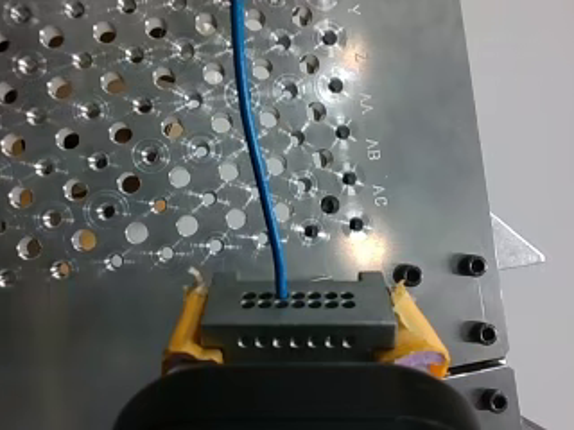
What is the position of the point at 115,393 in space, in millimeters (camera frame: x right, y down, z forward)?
(-68, 71, 212)

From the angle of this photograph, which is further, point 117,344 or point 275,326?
point 117,344

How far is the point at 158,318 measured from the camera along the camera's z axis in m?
0.216

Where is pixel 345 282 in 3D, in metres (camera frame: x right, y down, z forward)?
(0.014, 0.016, 0.125)

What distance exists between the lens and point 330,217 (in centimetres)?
23.0

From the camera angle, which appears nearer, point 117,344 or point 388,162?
point 117,344

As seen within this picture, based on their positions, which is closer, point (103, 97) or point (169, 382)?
point (169, 382)

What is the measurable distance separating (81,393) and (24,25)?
14.5 cm

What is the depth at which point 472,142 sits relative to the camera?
241 mm

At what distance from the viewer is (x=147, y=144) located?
0.218m

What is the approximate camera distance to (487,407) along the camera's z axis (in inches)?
9.22

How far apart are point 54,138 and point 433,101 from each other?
15.8cm

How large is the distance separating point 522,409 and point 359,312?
7.87 inches

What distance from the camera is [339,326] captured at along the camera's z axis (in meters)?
0.111

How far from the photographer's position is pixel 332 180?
0.755 feet

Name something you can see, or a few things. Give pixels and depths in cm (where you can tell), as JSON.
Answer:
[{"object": "blue cable", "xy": [257, 162]}, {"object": "black multi-hole connector", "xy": [298, 310], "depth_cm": 11.5}]

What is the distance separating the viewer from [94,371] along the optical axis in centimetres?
21.1

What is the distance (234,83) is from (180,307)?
0.309 ft
